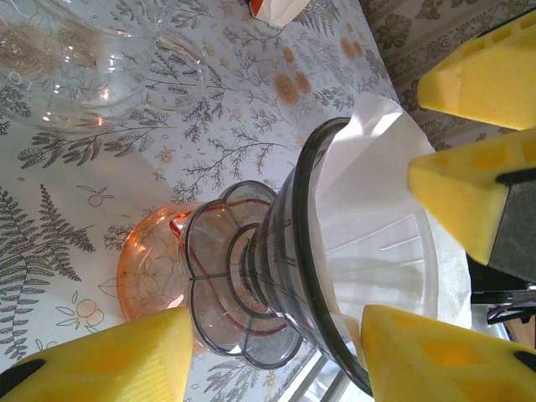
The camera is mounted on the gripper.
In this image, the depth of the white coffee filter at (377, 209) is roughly 6.1 inches.
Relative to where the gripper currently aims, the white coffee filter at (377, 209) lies 1.9 inches to the right and 0.0 inches up.
